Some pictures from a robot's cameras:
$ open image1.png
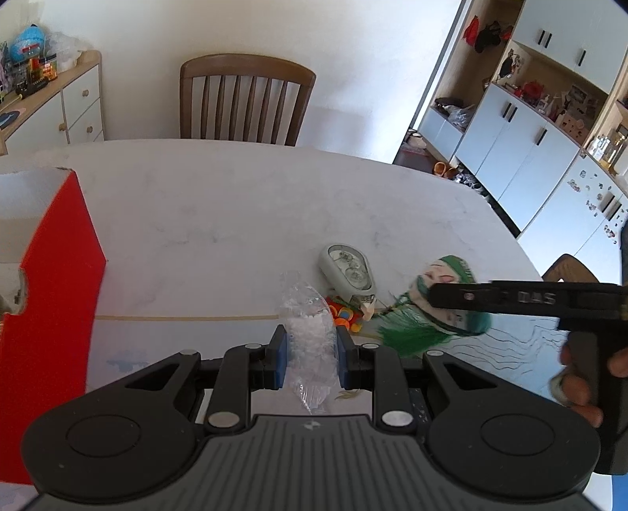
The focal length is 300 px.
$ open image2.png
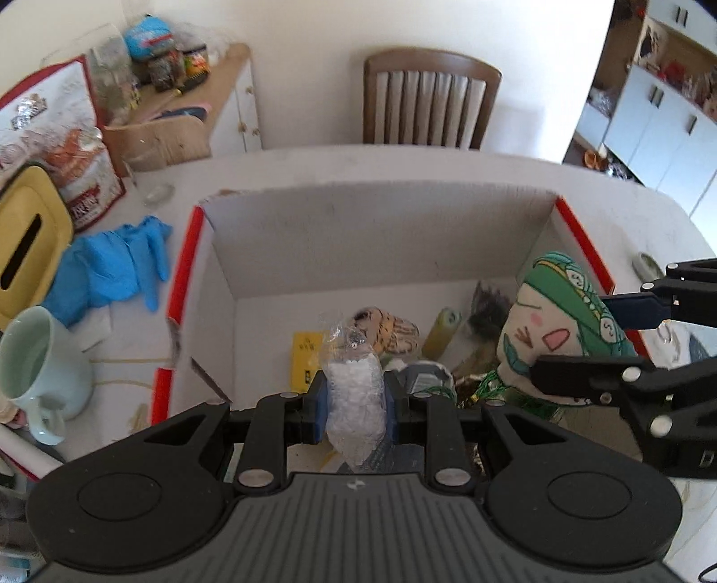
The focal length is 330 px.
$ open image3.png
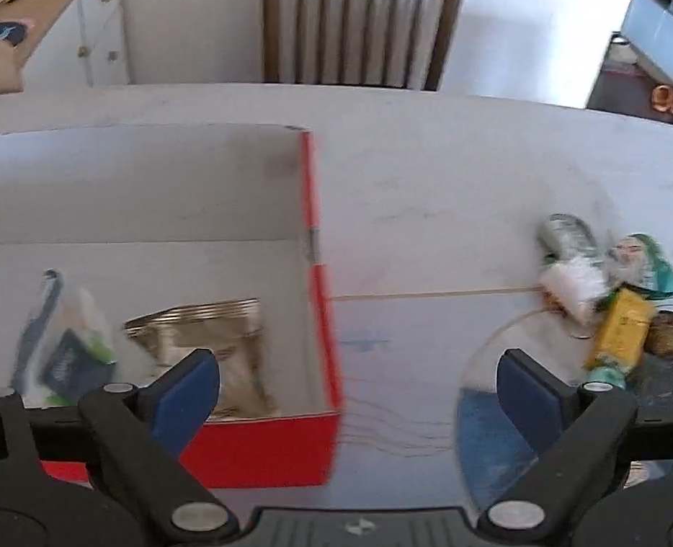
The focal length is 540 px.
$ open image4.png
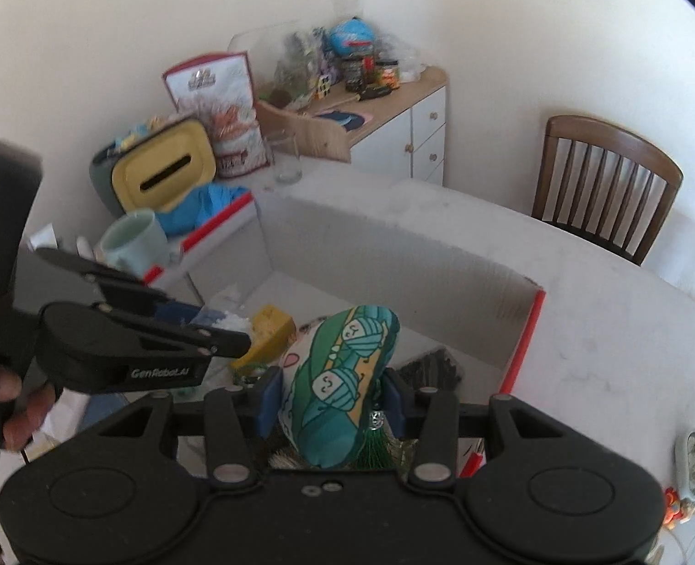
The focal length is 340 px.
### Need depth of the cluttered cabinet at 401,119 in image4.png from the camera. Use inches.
28.4 inches.

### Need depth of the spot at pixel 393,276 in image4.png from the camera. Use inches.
Its depth is about 11.4 inches.

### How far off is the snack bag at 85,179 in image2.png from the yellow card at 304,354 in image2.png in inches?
My estimate is 14.7 inches.

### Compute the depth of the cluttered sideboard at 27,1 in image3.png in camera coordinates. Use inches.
Depth: 27.5 inches.

